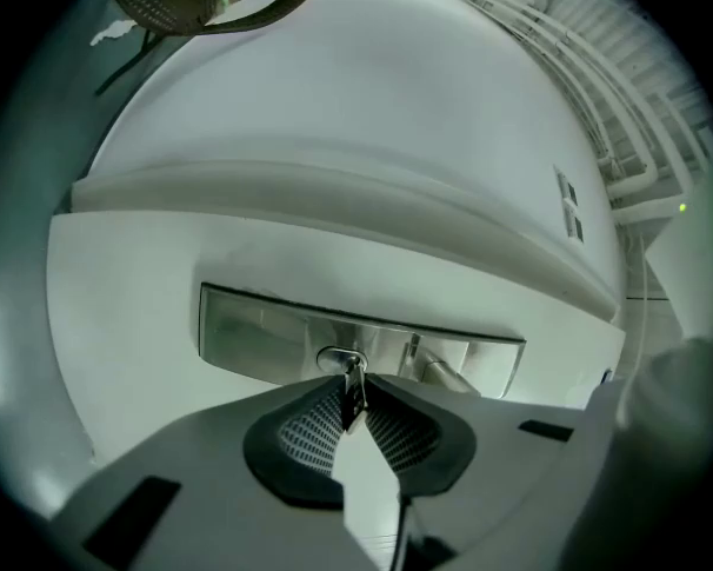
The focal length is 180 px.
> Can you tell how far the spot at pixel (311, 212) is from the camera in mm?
166 millimetres.
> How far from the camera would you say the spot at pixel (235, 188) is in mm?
154 millimetres.
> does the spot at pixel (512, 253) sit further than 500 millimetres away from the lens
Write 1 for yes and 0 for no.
0
